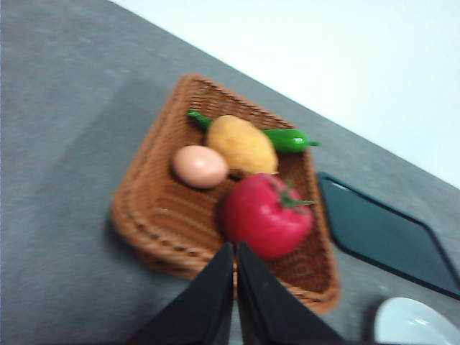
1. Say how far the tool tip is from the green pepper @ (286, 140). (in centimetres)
31.5
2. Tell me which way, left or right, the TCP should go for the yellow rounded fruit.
right
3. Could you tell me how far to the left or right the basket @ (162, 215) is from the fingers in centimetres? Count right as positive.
-6.9
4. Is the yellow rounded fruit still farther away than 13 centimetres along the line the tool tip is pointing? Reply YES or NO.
YES
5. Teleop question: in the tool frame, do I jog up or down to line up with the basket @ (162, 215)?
down
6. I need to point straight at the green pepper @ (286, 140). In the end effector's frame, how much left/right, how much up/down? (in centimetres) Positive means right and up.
[6.5, -3.8]
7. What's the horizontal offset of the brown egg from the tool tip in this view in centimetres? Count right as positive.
-3.8
